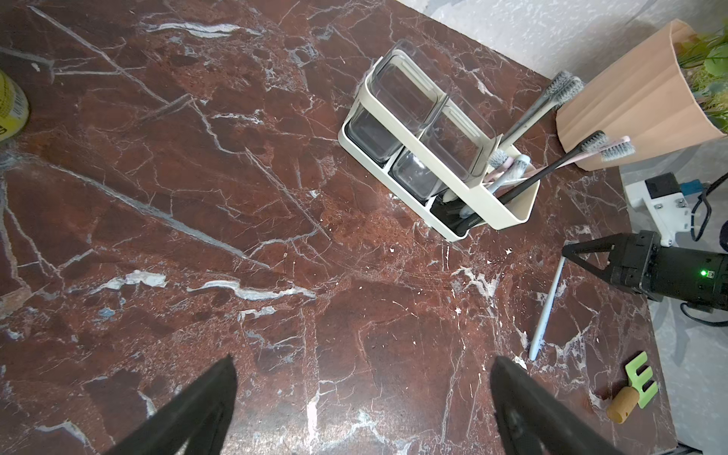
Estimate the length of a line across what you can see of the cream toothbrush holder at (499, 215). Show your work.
Actual size ≈ 22.0 cm
Opposite edges: (356, 94), (517, 224)
Apparent size = √((517 − 356)² + (224 − 94)²) = 207 px
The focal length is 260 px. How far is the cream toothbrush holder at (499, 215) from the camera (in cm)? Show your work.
Distance from the camera = focal length × actual size ÷ apparent size = 260 × 22.0 ÷ 207 = 27.6 cm
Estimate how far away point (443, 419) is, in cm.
32.0
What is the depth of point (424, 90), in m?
0.290
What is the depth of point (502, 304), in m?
0.396
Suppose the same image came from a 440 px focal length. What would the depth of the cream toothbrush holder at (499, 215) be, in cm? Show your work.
Distance from the camera = focal length × actual size ÷ apparent size = 440 × 22.0 ÷ 207 = 46.8 cm
